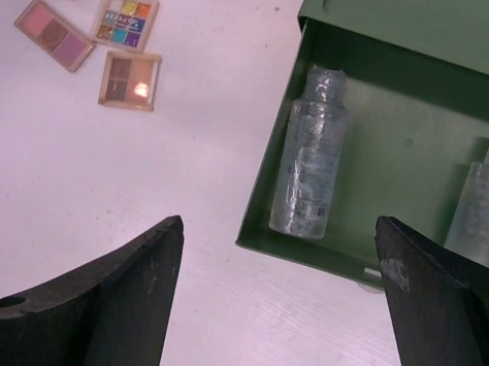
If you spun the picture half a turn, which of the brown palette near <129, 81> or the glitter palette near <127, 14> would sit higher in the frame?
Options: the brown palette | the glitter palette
the brown palette
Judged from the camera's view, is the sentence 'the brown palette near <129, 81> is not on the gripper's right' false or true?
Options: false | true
true
